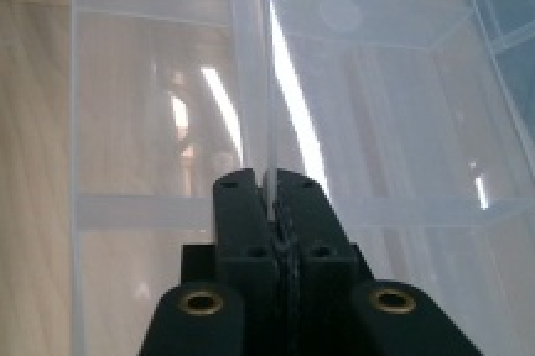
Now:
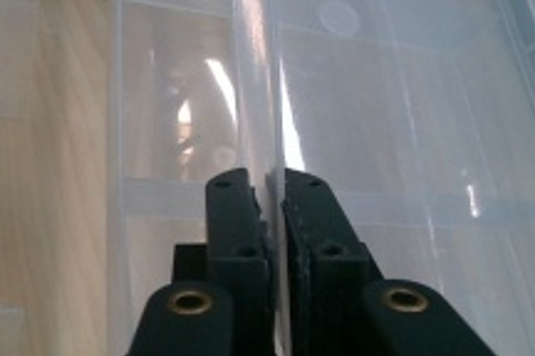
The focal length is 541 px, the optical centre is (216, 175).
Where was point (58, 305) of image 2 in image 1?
[8, 318]
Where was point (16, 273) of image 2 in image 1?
out of view
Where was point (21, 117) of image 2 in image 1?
out of view
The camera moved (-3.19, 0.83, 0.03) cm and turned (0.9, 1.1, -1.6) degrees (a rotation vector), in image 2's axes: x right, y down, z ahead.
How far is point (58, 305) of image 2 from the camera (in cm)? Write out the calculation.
In image 1: (8, 318)
Lens distortion: small
Corrected for the turn = (8, 318) rotated by (-0.9, -1.1, 1.6) degrees = (-9, 322)
Shift in x = -9 − 58 = -67 px
Pixels from centre = -9 − 216 = -225 px
Depth = (focal length × move right − pixels from centre × move ahead) ÷ shift = (541 × (-3.19) − (-225) × 0.03) ÷ (-67) = (-1725.79 − (-6.75)) ÷ (-67) = -1719.04 ÷ (-67) = 25.7 cm
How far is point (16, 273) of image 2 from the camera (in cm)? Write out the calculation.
In image 1: out of view, so can't triangulate
Estimated depth ≈ 25.7 cm
